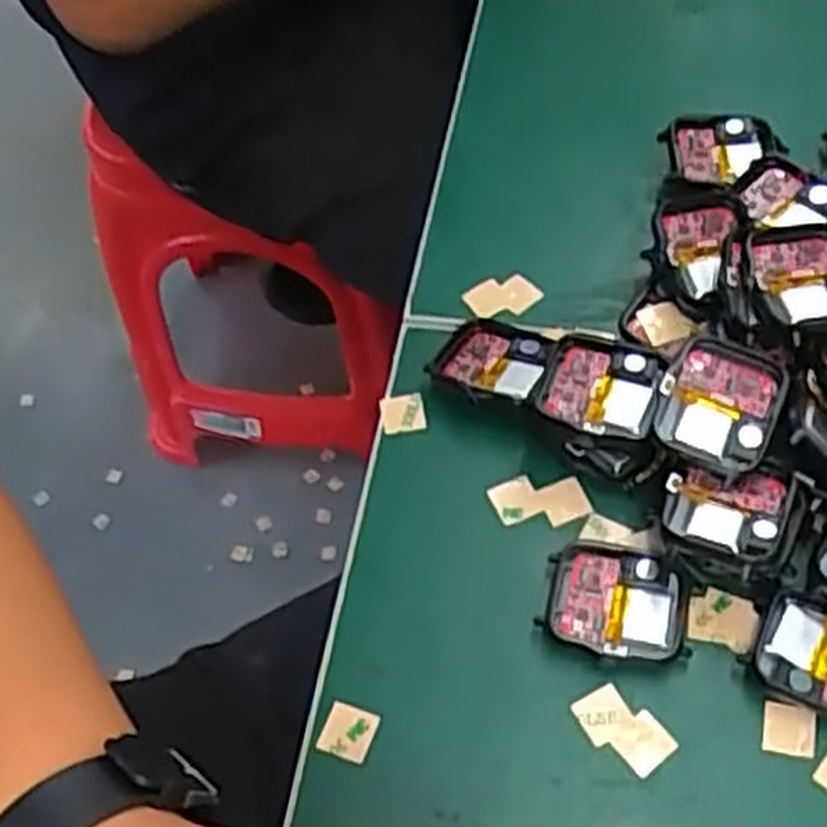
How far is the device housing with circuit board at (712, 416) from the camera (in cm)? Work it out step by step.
Opposite edges: (740, 346), (696, 466)
Physical size ≈ 4.1 cm
Size in pixels = √((740 − 696)² + (466 − 346)²) = 128 px
Focal length ≈ 1020 px
Distance from the camera = focal length × physical size / size in pixels = 1020 × 4.1 / 128 = 32.7 cm
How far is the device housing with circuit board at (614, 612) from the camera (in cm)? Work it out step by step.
Opposite edges: (545, 602), (687, 602)
Physical size ≈ 4.5 cm
Size in pixels = 687 − 545 = 142 px
Distance from the camera = focal length × physical size / size in pixels = 1020 × 4.5 / 142 = 32.3 cm
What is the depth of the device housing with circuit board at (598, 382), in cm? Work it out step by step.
Opposite edges: (542, 377), (656, 401)
Physical size ≈ 3.9 cm
Size in pixels = √((656 − 542)² + (401 − 377)²) = 116 px
Distance from the camera = focal length × physical size / size in pixels = 1020 × 3.9 / 116 = 34.3 cm
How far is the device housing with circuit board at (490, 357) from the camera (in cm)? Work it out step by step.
Opposite edges: (441, 348), (544, 376)
Physical size ≈ 3.9 cm
Size in pixels = √((544 − 441)² + (376 − 348)²) = 107 px
Distance from the camera = focal length × physical size / size in pixels = 1020 × 3.9 / 107 = 37.2 cm
